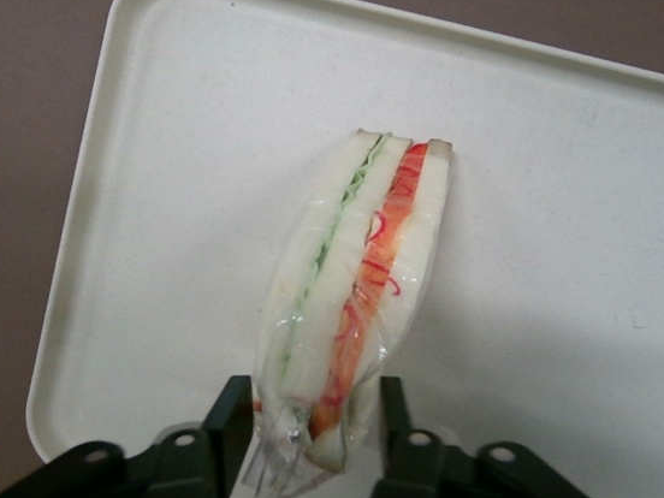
Input: Does the tray near column 564, row 255 appear deeper in the image than the sandwich near column 349, row 280? (yes/no)
Output: Yes.
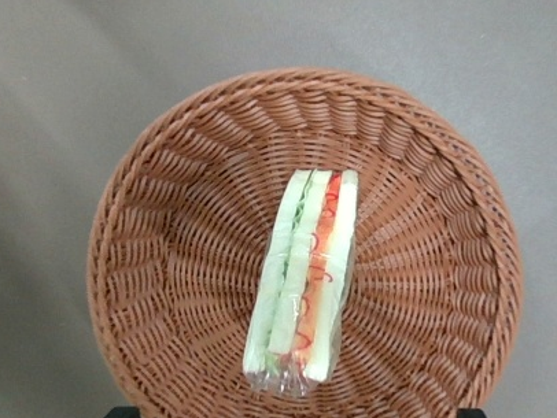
Input: Does the sandwich near column 303, row 283 appear deeper in the image than the basket near column 442, row 321? (yes/no)
Output: No.
